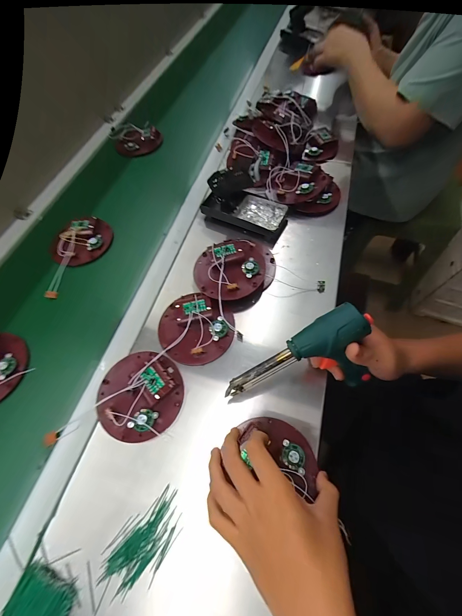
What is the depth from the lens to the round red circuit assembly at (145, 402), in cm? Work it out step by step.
Opposite edges: (139, 352), (139, 443)
Physical size across the line of sight ≈ 12.9 cm
Size in the image = 443 − 352 = 91 px
Focal length ≈ 250 px
Depth = focal length × physical size / size in the image = 250 × 12.9 / 91 = 35.4 cm
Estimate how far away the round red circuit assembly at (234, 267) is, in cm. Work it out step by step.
Opposite edges: (193, 270), (265, 270)
Physical size across the line of sight ≈ 12.5 cm
Size in the image = 265 − 193 = 72 px
Depth = focal length × physical size / size in the image = 250 × 12.5 / 72 = 43.4 cm
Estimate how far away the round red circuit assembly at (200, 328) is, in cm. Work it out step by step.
Opposite edges: (157, 330), (234, 330)
Physical size across the line of sight ≈ 12.3 cm
Size in the image = 234 − 157 = 77 px
Depth = focal length × physical size / size in the image = 250 × 12.3 / 77 = 39.9 cm
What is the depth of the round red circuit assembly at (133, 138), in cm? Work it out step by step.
Opposite edges: (109, 138), (163, 138)
Physical size across the line of sight ≈ 14.6 cm
Size in the image = 163 − 109 = 54 px
Depth = focal length × physical size / size in the image = 250 × 14.6 / 54 = 67.6 cm
